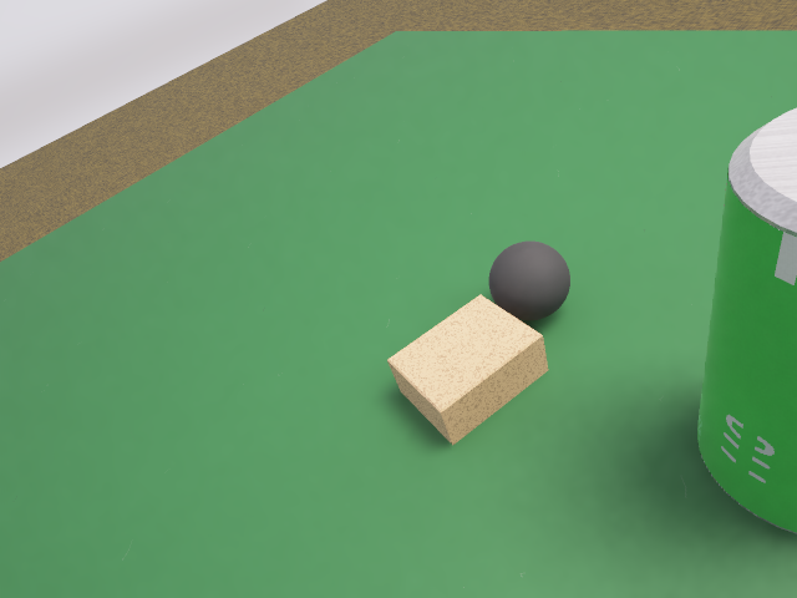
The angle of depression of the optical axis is 39 degrees.
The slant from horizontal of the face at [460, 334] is 0 degrees.
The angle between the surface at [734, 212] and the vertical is 0 degrees.
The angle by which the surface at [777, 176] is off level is 0 degrees.
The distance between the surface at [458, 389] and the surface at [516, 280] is 0.06 meters.
